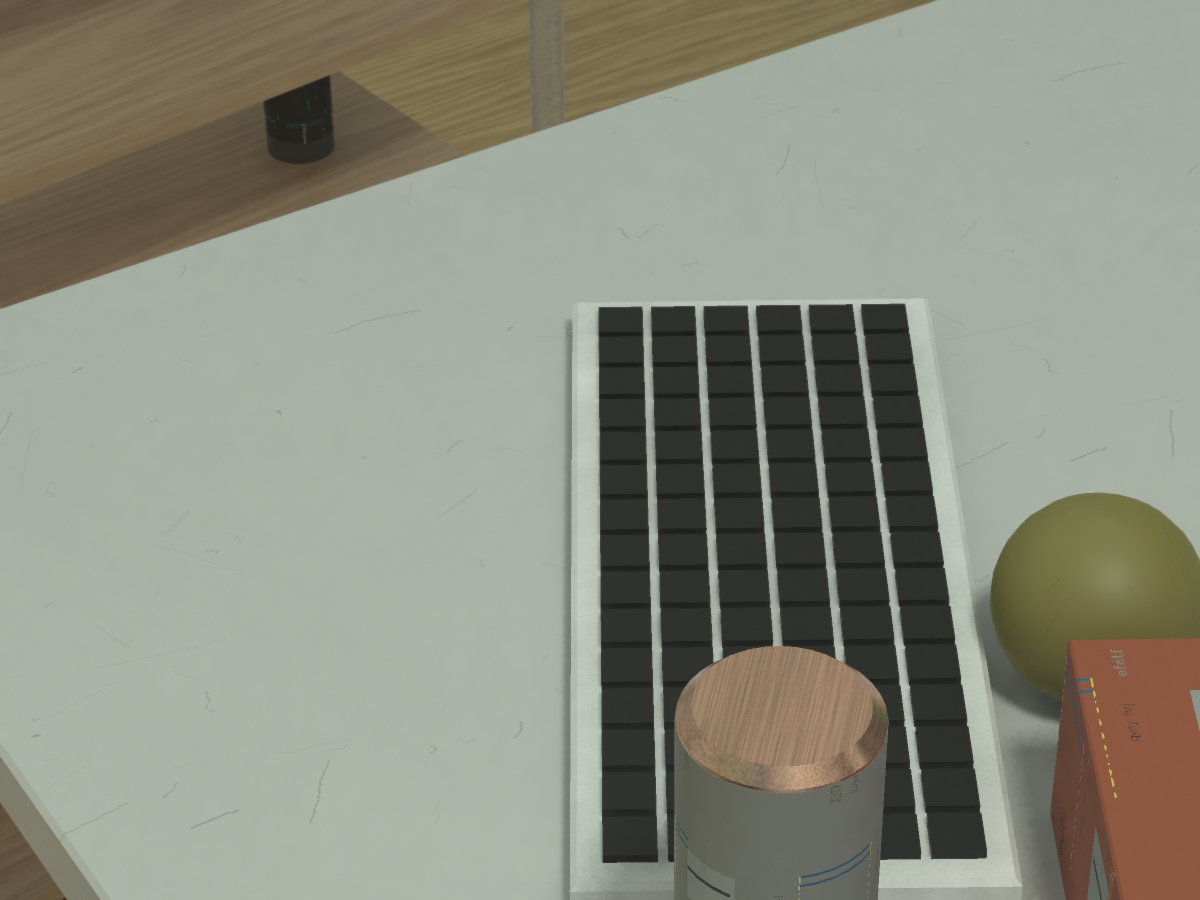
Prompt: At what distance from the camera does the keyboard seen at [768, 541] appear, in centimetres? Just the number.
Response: 101.0

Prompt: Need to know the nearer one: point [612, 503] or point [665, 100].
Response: point [612, 503]

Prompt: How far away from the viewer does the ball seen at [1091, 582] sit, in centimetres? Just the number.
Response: 92.2

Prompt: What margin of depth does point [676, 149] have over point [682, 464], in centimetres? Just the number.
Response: 19.6

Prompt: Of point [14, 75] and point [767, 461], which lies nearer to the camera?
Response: point [767, 461]

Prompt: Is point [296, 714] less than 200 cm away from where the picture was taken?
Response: Yep.

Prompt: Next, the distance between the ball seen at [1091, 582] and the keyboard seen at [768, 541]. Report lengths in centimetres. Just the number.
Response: 12.8

